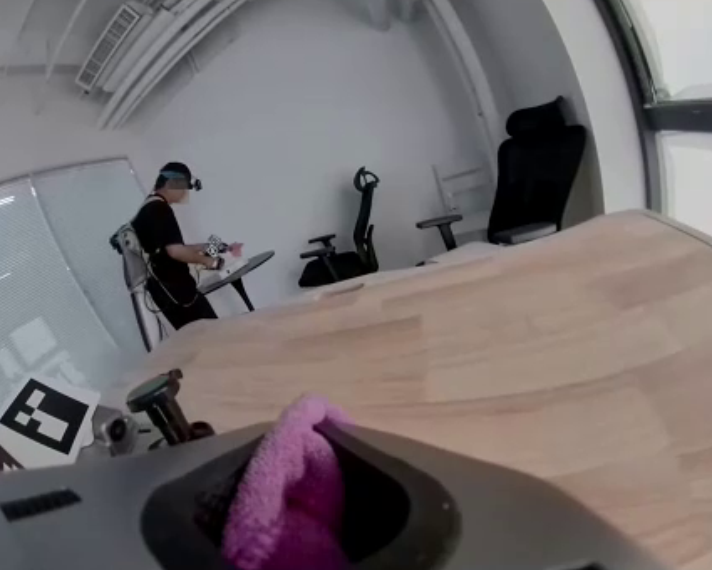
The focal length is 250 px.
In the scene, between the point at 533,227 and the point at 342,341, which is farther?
the point at 533,227

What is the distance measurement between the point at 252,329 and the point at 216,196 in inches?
86.95

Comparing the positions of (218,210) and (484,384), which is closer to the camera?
(484,384)

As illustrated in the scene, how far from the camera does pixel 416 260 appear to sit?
2.15 m

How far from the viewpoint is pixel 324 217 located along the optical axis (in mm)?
2122

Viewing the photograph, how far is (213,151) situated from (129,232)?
1.35 metres

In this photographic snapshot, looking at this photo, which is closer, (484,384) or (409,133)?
(484,384)

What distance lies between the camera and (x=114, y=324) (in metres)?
1.57

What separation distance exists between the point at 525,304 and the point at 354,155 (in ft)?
6.28

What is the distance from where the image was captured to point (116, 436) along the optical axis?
11.6 cm

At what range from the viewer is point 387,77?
1.61 m

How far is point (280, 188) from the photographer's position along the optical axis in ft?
6.80

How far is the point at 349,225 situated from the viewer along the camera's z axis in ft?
6.95

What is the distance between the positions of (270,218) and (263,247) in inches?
11.53

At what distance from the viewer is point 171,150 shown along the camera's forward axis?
2021mm

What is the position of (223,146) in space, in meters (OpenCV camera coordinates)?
(-1.171, -1.306, 1.976)

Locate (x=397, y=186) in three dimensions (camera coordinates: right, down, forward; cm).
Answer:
(33.8, -76.1, 193.5)
